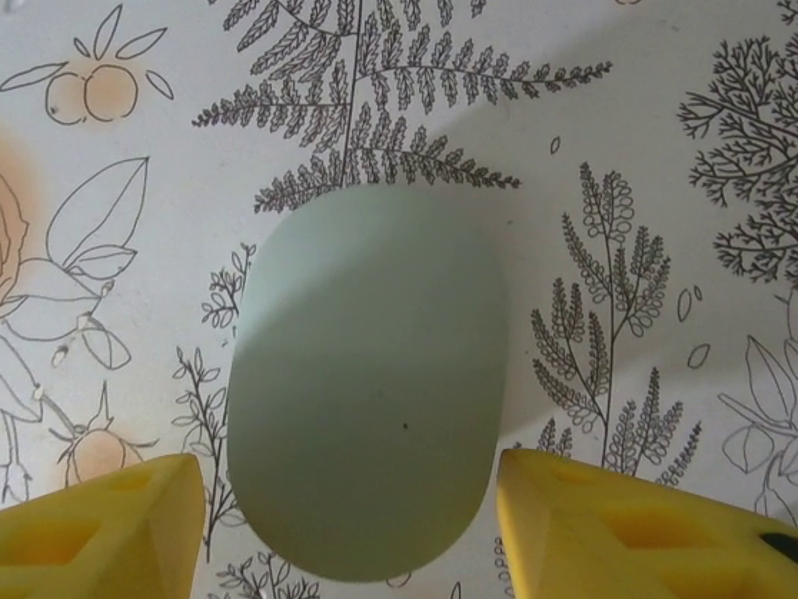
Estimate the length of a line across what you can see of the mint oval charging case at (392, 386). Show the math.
Actual size ≈ 3.9 cm
Endpoints: (232, 366), (502, 400)
Size in pixels = √((502 - 232)² + (400 - 366)²) = 272 px
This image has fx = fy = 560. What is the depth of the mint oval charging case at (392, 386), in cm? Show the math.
Distance from the camera = focal length × actual size / size in pixels = 560 × 3.9 / 272 = 8.0 cm
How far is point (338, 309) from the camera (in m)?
0.080
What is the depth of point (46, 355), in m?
0.104
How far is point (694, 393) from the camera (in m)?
0.107
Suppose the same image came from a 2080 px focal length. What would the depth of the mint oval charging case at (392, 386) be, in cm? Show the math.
Distance from the camera = focal length × actual size / size in pixels = 2080 × 3.9 / 272 = 29.8 cm
